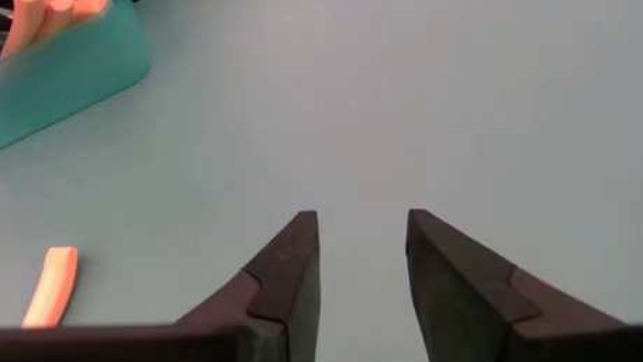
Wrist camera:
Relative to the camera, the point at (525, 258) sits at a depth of 215 millimeters.
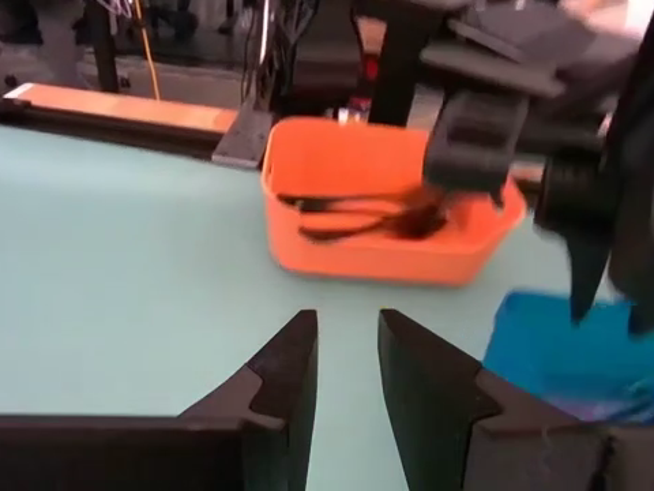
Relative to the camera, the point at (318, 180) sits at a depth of 439 millimeters.
